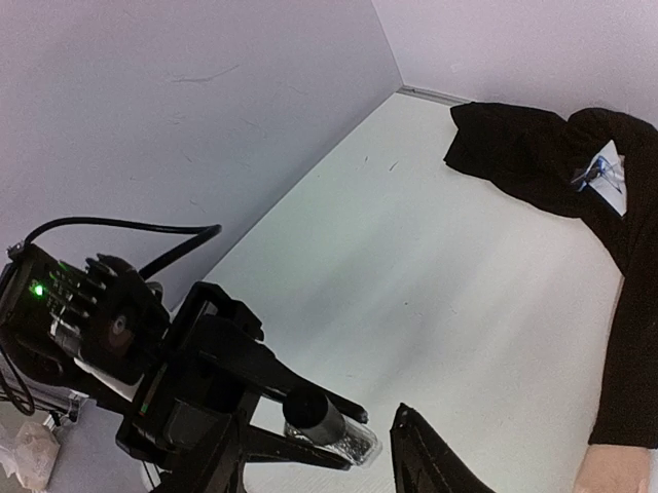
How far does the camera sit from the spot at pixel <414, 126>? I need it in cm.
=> About 63.9 cm
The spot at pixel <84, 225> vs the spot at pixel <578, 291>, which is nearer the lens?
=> The spot at pixel <578, 291>
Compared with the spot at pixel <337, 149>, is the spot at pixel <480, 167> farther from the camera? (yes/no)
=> No
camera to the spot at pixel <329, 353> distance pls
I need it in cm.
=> About 45.5 cm
